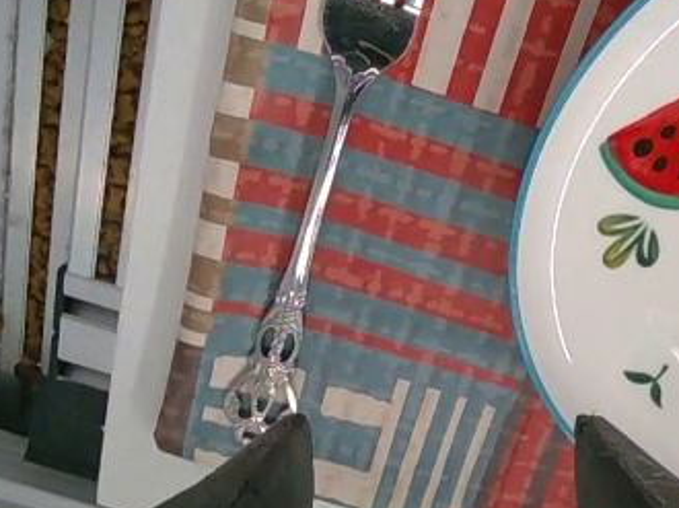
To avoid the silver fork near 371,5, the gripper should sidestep right.
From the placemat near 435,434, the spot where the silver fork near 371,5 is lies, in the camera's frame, 2 centimeters to the left, 13 centimeters up and 7 centimeters back.
